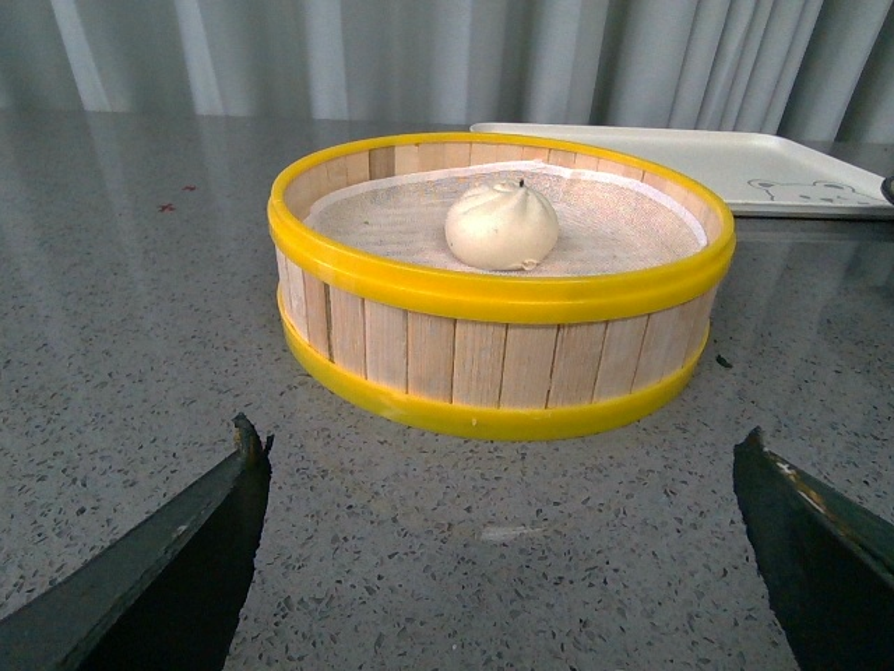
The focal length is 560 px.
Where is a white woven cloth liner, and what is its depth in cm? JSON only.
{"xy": [377, 217], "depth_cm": 32.9}
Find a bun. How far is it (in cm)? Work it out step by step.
Pixel: (502, 224)
Opposite edges: (444, 231), (558, 221)
Size in the image = √((558 − 444)² + (231 − 221)²) = 114 px
Physical size ≈ 5.9 cm
Depth = focal length × physical size / size in the image = 560 × 5.9 / 114 = 29.0 cm
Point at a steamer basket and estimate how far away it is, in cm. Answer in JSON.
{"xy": [475, 357], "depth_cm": 19.4}
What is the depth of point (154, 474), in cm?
19.0
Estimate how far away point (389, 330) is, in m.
0.198
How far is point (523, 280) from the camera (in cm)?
18.2
